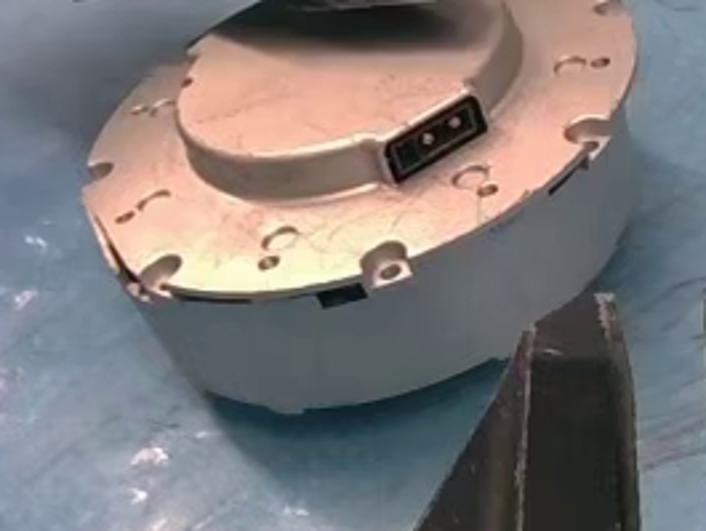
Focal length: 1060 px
### What's the camera's distance to the lid at (355, 110)? I need it in inches. Round it. Format: JSON
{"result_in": 7}

### The surface at (576, 454) is it farther from camera than the housing at (403, 294)? Format: JSON
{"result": false}

### Who is nearer to the camera, the surface at (17, 305) or the surface at (313, 366)? Format: JSON
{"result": "surface at (313, 366)"}

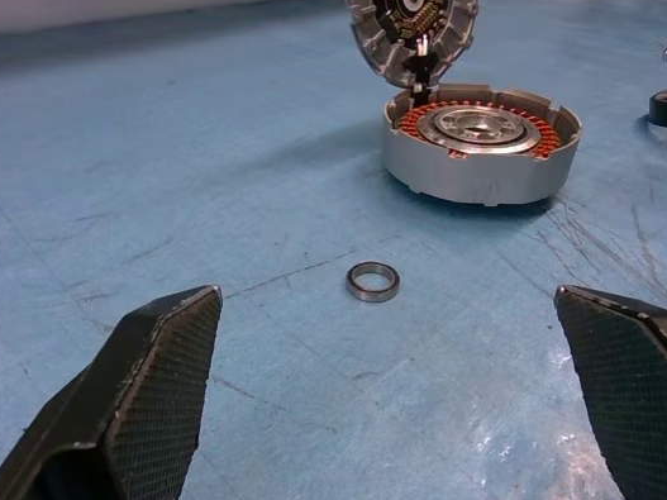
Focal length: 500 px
### What's the camera's distance to the surface at (117, 203)? I need it in inches. Round it. Format: JSON
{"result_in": 10}

### The surface at (142, 267) is it farther from camera than the surface at (589, 98)? Format: JSON
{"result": false}

### Who is nearer to the camera, the surface at (439, 134) or the surface at (299, 287)? Format: JSON
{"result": "surface at (299, 287)"}

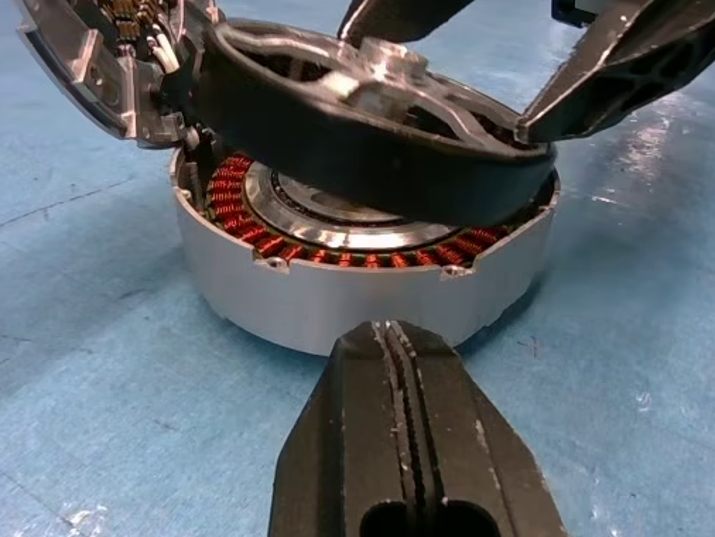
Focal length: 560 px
### What's the camera's distance to the motor housing at (365, 286)? I need it in inches. Round it. Format: JSON
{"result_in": 4}

### The surface at (204, 72) is it farther from camera than the surface at (482, 434)? Format: JSON
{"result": true}

### Who is nearer to the camera, the surface at (660, 214) or the surface at (681, 158)? Format: JSON
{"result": "surface at (660, 214)"}

